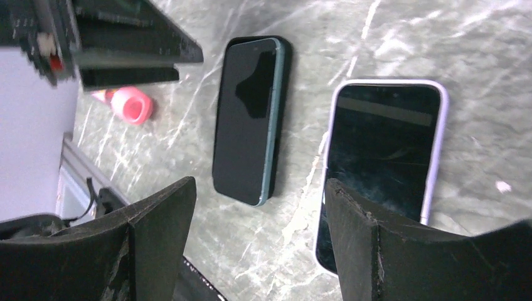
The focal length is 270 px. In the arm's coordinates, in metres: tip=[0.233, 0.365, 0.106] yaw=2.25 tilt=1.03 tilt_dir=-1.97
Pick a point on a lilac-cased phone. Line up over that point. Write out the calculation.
Lilac-cased phone: pixel (383, 163)
Spot straight below the gripper: (333, 171)
Error right in the picture ≈ 0.042 m
Error up in the picture ≈ 0.009 m
Picture right, in the arm's axes = (cos(yaw), sin(yaw)) = (cos(2.25), sin(2.25)) = (-0.628, 0.778)
Picture up, in the arm's axes = (-sin(yaw), cos(yaw)) = (-0.778, -0.628)
Move = error right × picture right + error up × picture up = 0.042 × (-0.628, 0.778) + 0.009 × (-0.778, -0.628) = (-0.033, 0.027) m
Goal = tip + move = (0.233, 0.365) + (-0.033, 0.027) = (0.200, 0.392) m
Length of the move = √((-0.033)² + 0.027²) = 0.043 m
Lined up before the move (within 0.02 m)? 0.043 ≥ 0.02, so no
